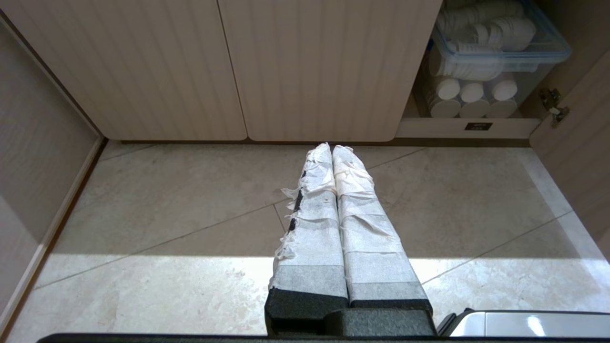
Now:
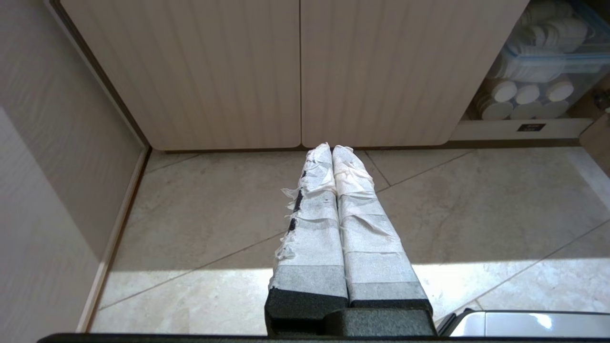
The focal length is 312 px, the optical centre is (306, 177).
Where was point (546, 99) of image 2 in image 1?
[492, 98]
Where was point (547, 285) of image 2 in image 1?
[476, 283]
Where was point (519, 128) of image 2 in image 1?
[466, 127]
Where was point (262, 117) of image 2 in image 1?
[204, 109]
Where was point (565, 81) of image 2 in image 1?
[509, 80]
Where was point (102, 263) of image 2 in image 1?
[40, 245]
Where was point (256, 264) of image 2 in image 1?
[191, 252]
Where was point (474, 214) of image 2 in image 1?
[415, 211]
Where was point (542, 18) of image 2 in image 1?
[490, 17]
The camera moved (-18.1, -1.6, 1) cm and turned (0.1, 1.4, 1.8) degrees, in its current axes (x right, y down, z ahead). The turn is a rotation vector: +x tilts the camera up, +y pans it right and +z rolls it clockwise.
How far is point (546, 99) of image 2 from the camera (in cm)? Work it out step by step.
Same point in image 1: (492, 98)
Lens distortion: small
With the camera's turn undone = (492, 98) rotated by (-0.1, -1.4, -1.8) degrees = (479, 94)
Disparity in x = 479 - 546 = -67 px
Pixels from centre = 479 - 306 = 173 px
Depth = (focal length * move right - pixels from centre * move ahead) / disparity = (312 * (-18.1) - 173 * 1) / (-67) = (-5647.2 - 173) / (-67) = -5820.2 / (-67) = 86.9 cm
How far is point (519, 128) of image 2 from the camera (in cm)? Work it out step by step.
Same point in image 1: (466, 127)
Lens distortion: small
With the camera's turn undone = (466, 127) rotated by (-0.1, -1.4, -1.8) degrees = (455, 123)
Disparity in x = 455 - 519 = -64 px
Pixels from centre = 455 - 306 = 149 px
Depth = (focal length * move right - pixels from centre * move ahead) / disparity = (312 * (-18.1) - 149 * 1) / (-64) = (-5647.2 - 149) / (-64) = -5796.2 / (-64) = 90.6 cm
